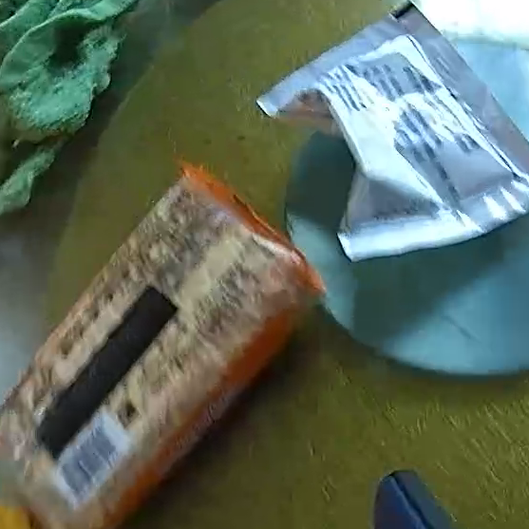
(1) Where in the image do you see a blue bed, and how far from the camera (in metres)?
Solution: not in this picture
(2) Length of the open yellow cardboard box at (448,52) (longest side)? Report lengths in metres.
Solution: not in frame
